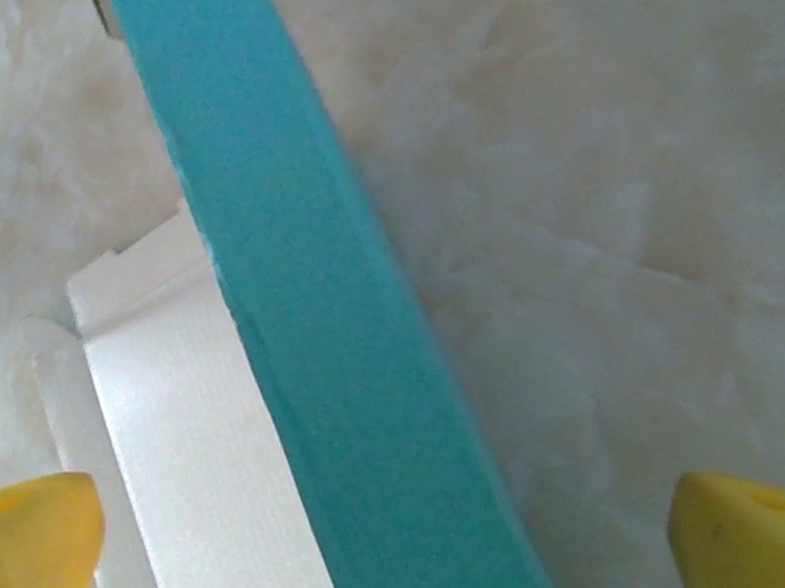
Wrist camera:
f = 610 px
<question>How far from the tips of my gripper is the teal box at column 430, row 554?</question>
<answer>Close to 1.0 centimetres.</answer>
